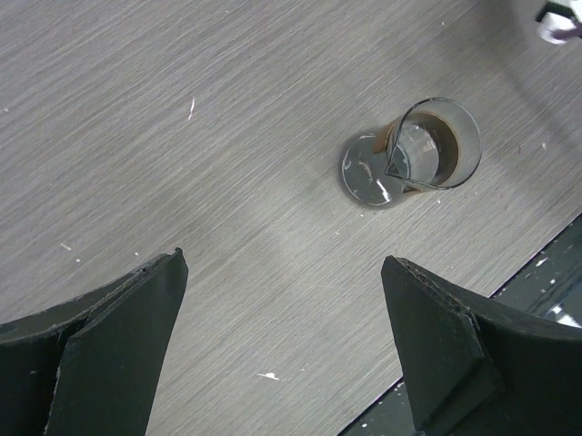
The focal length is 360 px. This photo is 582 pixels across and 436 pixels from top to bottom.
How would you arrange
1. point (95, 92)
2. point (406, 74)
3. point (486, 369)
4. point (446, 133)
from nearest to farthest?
point (486, 369) → point (446, 133) → point (95, 92) → point (406, 74)

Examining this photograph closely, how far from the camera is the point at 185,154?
0.368 m

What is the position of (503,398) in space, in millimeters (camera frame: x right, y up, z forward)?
(42, -36, 70)

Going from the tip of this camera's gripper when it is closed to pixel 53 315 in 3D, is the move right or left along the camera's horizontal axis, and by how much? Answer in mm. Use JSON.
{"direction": "left", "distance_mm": 52}

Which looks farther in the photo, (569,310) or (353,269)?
(569,310)

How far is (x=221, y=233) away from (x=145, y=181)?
93 millimetres

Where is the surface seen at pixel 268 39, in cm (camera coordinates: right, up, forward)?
(-2.5, 19.6, 38.5)

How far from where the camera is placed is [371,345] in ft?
1.291

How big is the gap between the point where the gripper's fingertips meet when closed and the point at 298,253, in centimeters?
23.5

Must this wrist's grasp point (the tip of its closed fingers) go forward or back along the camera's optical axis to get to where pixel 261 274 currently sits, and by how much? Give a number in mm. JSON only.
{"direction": "forward", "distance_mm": 228}

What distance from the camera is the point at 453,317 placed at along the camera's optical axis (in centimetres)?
8.9

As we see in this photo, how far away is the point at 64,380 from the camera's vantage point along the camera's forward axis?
2.72 inches

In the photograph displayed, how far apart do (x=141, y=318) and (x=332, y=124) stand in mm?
329

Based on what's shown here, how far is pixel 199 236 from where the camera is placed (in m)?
0.368

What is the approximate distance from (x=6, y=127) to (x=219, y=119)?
204 millimetres

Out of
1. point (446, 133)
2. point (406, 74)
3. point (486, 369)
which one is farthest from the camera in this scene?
point (406, 74)

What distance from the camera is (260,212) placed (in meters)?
0.379

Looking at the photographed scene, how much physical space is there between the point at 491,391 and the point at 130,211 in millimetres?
353

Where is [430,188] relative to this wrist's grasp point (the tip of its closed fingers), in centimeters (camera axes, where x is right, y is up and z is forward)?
(10.8, 4.2, 12.0)

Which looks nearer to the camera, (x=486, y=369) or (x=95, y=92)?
(x=486, y=369)

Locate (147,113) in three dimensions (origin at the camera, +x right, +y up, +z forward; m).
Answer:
(-0.148, 0.110, 0.364)

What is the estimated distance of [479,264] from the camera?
0.417m

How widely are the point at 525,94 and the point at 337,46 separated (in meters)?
0.240

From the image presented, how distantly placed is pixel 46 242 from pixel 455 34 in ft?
1.648

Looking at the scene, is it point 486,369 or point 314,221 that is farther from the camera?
point 314,221

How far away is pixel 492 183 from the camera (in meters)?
0.422

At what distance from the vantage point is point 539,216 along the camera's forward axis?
0.431 meters
